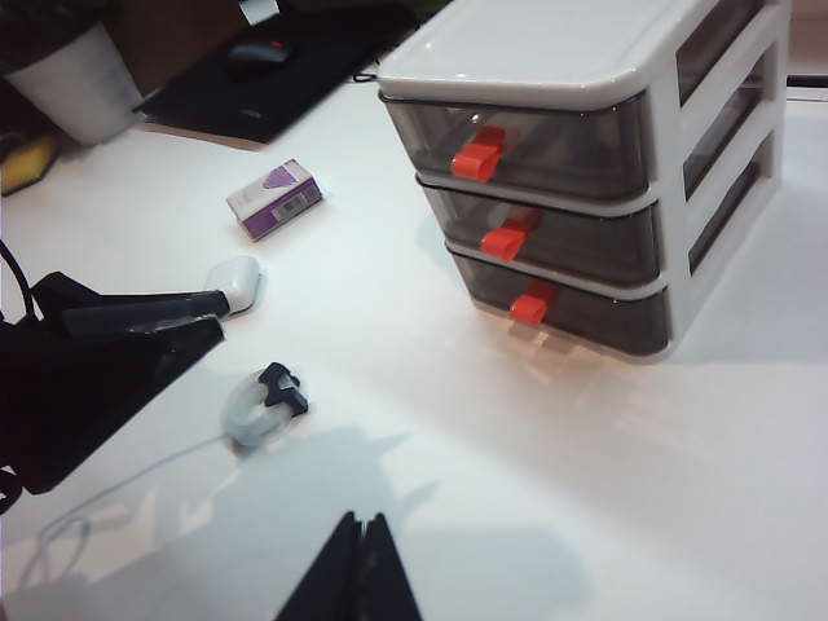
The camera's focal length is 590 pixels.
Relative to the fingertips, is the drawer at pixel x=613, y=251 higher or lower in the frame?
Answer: Higher.
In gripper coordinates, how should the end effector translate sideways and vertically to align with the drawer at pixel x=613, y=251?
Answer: Right 9.0 cm, down 3.3 cm.
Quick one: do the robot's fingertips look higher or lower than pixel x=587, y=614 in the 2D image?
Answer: Higher.
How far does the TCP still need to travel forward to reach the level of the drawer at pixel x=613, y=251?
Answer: 17.5 cm.
